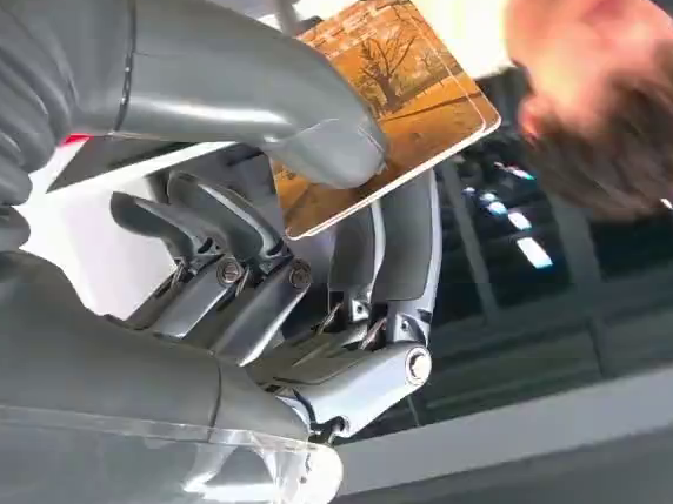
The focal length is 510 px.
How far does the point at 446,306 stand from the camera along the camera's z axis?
3154 mm

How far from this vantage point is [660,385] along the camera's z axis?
282.8cm

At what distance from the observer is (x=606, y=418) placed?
2886 mm

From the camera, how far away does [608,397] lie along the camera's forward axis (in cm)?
288.6

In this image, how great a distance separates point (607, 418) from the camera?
9.468ft
